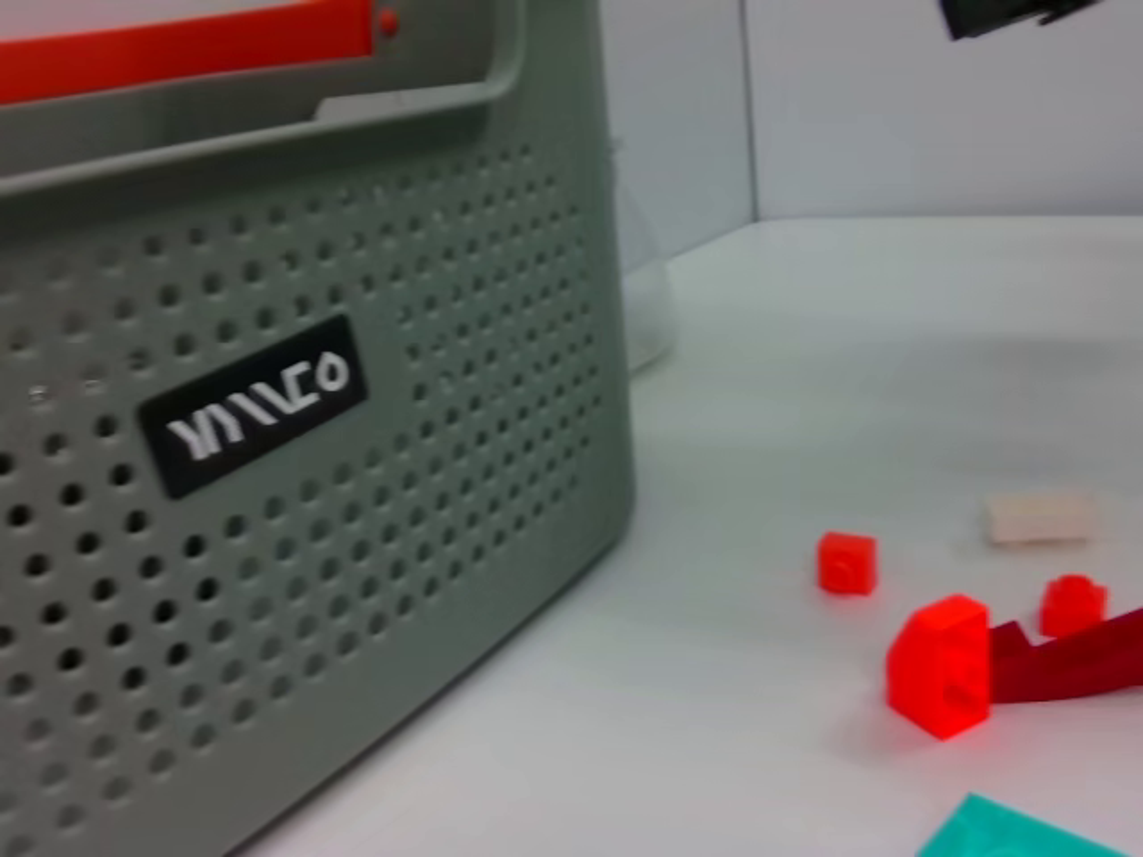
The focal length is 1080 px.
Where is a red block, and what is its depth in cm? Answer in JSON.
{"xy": [938, 656], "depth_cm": 25.9}
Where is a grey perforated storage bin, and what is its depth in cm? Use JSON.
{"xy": [315, 438], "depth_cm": 25.0}
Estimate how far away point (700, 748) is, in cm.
27.5
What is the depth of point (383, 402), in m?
0.27
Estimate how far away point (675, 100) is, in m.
0.81
